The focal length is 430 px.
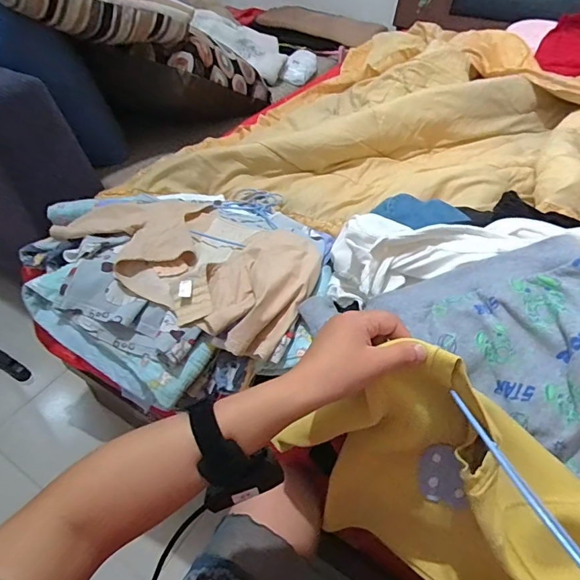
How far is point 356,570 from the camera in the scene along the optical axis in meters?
0.909

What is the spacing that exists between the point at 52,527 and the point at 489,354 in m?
0.444

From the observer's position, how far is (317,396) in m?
0.357

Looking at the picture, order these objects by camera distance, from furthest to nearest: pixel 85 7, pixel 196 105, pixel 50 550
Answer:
1. pixel 196 105
2. pixel 85 7
3. pixel 50 550

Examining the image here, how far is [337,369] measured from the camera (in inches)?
14.18

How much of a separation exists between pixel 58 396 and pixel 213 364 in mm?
822

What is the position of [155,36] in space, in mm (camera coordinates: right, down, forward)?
(-359, -677, 1171)

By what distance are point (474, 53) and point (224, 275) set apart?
4.339 ft

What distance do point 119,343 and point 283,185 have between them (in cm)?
58.8

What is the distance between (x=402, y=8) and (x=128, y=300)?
225.7 cm

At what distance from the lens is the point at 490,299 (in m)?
0.510

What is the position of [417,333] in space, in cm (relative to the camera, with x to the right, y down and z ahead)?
(15.7, 5.4, 53.0)

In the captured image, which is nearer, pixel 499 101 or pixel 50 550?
pixel 50 550

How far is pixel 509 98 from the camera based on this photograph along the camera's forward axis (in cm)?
122.1

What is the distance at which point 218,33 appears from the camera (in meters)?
1.891

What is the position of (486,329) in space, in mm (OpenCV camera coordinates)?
(225, 45, 493)

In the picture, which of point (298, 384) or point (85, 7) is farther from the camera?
point (85, 7)

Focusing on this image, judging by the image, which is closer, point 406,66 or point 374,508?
point 374,508

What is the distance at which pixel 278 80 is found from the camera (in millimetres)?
1818

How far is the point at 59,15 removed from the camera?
1015mm

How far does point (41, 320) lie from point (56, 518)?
0.475m

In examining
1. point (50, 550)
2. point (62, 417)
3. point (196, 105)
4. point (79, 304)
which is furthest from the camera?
point (196, 105)

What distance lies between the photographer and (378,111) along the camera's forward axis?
1.086 metres
